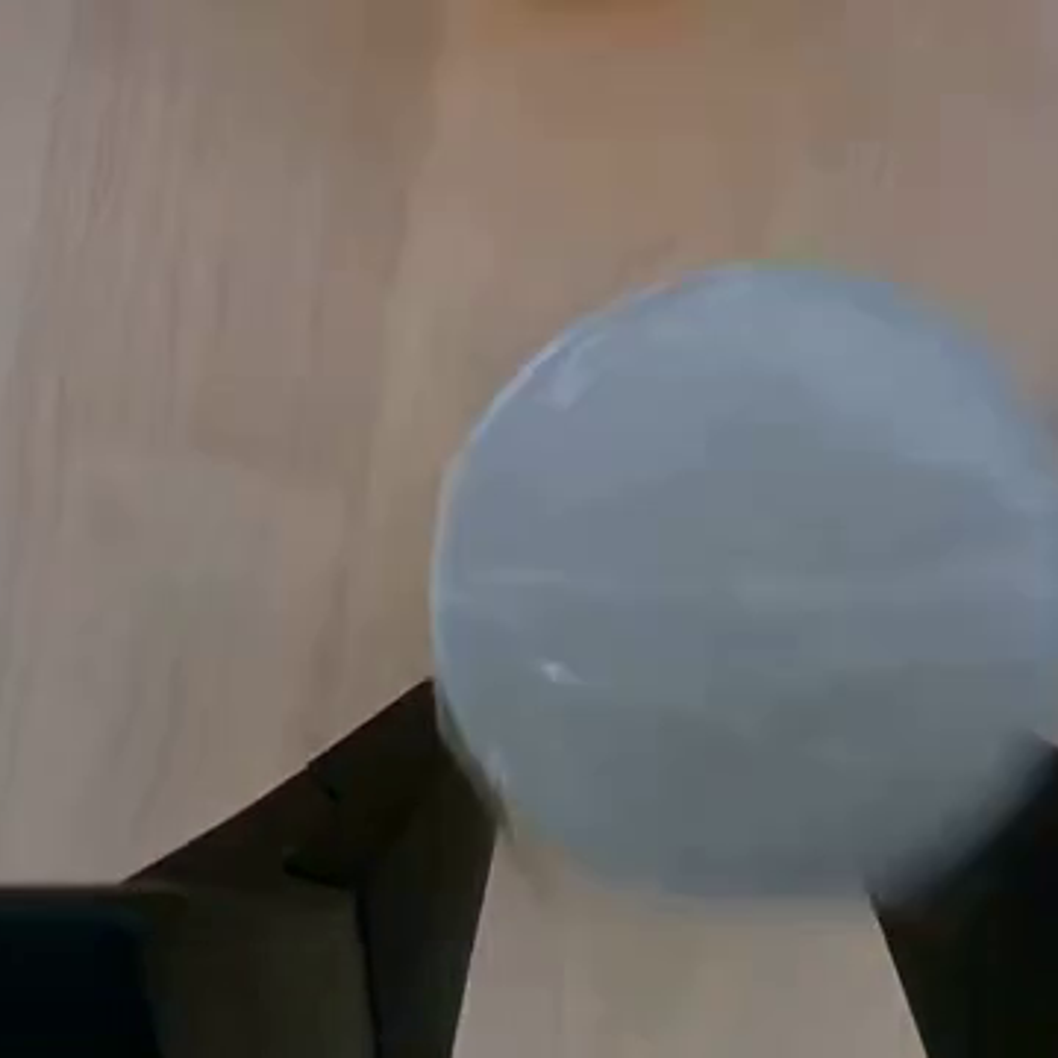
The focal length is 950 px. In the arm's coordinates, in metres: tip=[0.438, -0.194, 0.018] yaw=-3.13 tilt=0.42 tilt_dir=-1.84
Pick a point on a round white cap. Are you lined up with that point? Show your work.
Round white cap: at (753, 574)
Spot straight below the gripper: (660, 703)
Error right in the image: about 0.000 m
Error up in the image: about 0.014 m
Image right, in the arm's axes = (cos(yaw), sin(yaw)) = (cos(-3.13), sin(-3.13)) = (-1.000, -0.012)
Image up, in the arm's axes = (-sin(yaw), cos(yaw)) = (0.012, -1.000)
Move = error right * image right + error up * image up = 0.000 * (-1.000, -0.012) + 0.014 * (0.012, -1.000) = (0.000, -0.014) m
New position = tip + move = (0.438, -0.194) + (0.000, -0.014) = (0.438, -0.208) m
Distance to move = sqrt(0.000^2 + (-0.014)^2) = 0.014 m
Lined up (within 0.02 m)? 0.014 < 0.02, so yes
